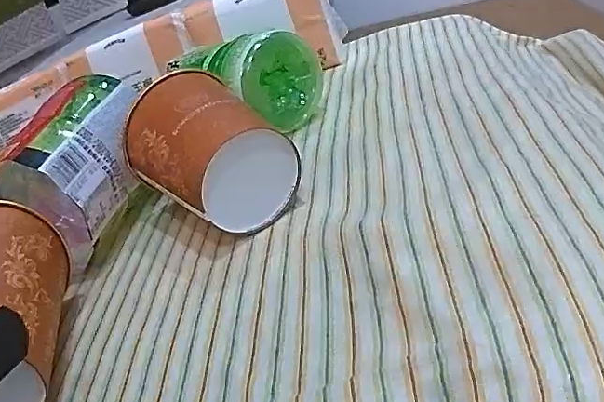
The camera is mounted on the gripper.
the orange paper cup at (195, 140) physical width: 0.05 metres
the orange paper cup at (195, 140) to the striped cloth at (516, 241) dist: 0.15 metres
the striped cloth at (516, 241) z-depth: 0.21 metres
